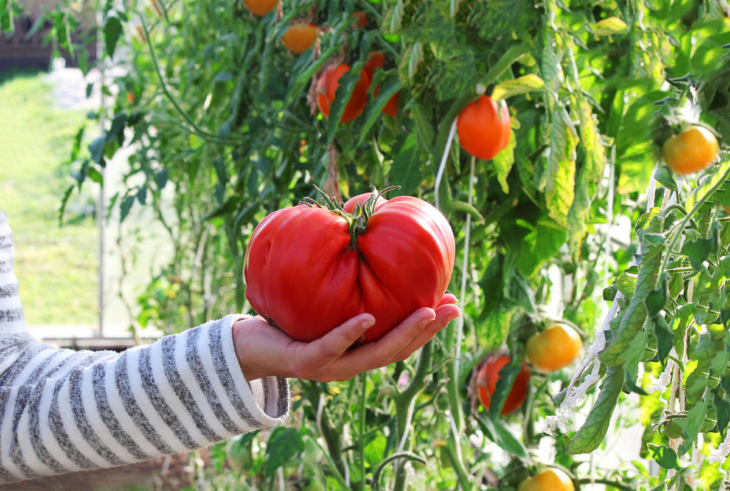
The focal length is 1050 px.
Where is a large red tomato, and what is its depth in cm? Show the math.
Location: (347, 265)
Edge pixels: (247, 280), (454, 247)
Apparent span = √((454 - 247)² + (280 - 247)²) = 210 px
True span ≈ 14.6 cm
Depth = focal length · true span / apparent span = 1050 · 14.6 / 210 = 73.0 cm
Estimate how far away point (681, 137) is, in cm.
76.4
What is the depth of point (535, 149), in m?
1.071
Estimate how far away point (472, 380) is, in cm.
130.4
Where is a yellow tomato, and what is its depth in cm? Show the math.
Location: (554, 348)
Edge pixels: (528, 358), (580, 337)
Apparent span = √((580 - 528)² + (358 - 337)²) = 56 px
True span ≈ 6.3 cm
Depth = focal length · true span / apparent span = 1050 · 6.3 / 56 = 118.1 cm
